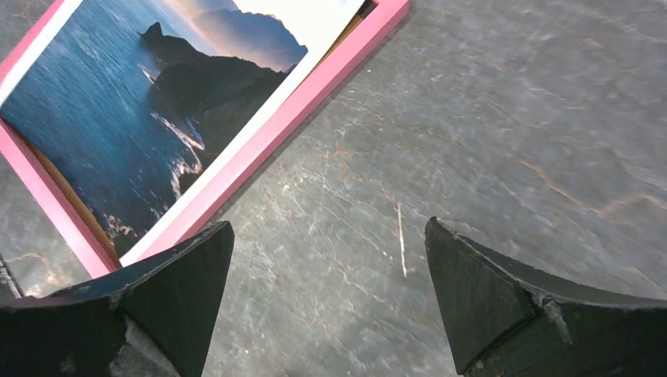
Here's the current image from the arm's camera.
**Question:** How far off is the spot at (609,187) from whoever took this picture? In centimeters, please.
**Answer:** 29.4 centimeters

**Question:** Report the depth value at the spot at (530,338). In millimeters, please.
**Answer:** 71 millimeters

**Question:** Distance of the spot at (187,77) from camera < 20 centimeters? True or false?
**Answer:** false

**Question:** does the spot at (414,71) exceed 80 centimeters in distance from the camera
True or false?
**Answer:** false

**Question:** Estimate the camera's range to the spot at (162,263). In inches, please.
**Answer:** 3.7 inches

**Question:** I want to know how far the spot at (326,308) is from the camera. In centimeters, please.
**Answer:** 33.5 centimeters

